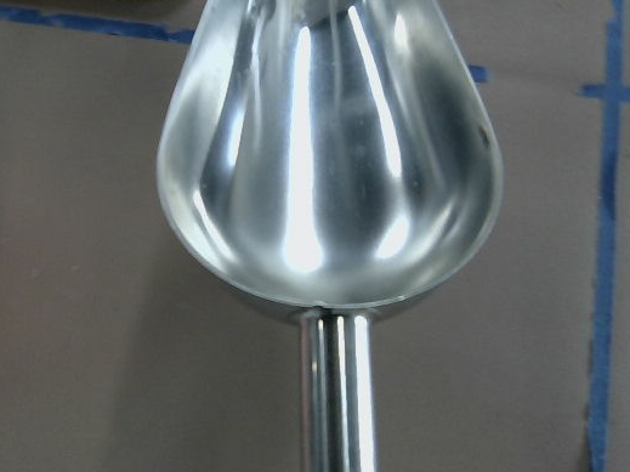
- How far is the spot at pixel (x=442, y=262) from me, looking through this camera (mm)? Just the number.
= 161
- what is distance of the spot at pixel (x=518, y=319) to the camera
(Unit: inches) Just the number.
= 12.1
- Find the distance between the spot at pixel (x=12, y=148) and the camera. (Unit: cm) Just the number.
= 32.2
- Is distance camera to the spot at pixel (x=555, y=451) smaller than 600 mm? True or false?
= True
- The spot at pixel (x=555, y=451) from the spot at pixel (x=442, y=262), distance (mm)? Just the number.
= 191
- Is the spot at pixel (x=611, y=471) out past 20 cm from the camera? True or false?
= True
